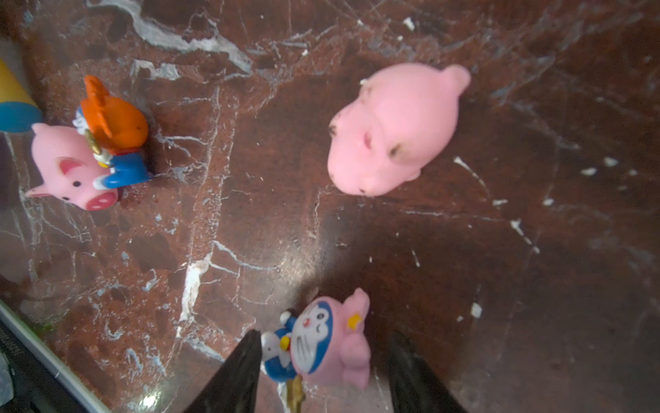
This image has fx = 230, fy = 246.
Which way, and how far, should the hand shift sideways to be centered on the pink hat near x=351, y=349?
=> 11 mm right.
